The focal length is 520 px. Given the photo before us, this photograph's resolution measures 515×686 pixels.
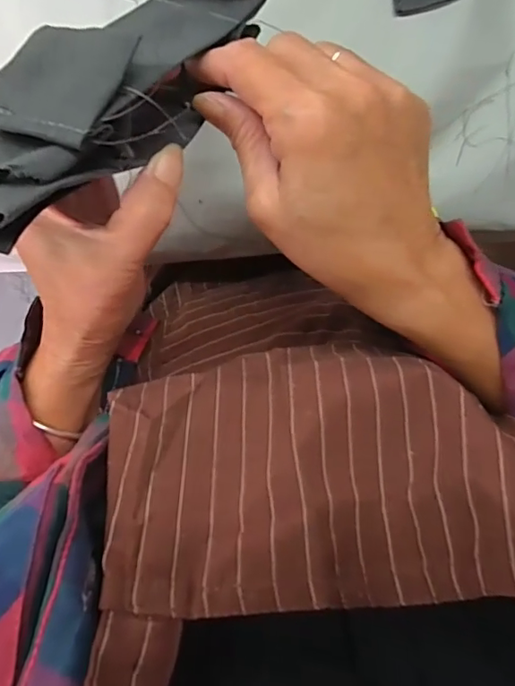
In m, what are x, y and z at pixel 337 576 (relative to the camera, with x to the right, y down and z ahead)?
(0.027, 0.077, 0.178)

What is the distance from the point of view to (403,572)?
0.606 feet

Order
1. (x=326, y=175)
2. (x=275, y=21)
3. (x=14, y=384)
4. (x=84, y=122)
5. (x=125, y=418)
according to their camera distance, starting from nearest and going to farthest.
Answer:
(x=84, y=122) → (x=326, y=175) → (x=125, y=418) → (x=14, y=384) → (x=275, y=21)

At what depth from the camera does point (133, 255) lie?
20.3 centimetres

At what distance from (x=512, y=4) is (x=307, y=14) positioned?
0.418ft

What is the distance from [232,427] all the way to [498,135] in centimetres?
25.2

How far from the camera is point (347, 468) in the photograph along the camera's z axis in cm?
20.0

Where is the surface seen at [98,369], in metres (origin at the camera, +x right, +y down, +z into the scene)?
(-0.079, 0.012, 0.260)

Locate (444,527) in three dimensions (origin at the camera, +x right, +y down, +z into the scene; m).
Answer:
(0.064, 0.062, 0.180)

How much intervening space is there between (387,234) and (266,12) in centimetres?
19.6

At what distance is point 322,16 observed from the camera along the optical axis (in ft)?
1.00

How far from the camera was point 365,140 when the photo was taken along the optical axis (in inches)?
7.32

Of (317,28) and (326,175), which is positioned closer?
(326,175)

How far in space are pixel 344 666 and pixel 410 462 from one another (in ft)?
0.23

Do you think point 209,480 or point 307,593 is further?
point 209,480

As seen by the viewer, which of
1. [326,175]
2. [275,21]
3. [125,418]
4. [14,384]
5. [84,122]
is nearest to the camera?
[84,122]

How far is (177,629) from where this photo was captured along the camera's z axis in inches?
6.54

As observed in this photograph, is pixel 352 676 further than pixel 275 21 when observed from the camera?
No

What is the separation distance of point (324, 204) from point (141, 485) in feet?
0.41

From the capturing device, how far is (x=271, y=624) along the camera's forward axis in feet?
0.64

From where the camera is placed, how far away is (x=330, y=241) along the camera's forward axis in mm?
197

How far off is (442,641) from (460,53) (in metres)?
0.31

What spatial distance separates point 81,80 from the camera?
170mm
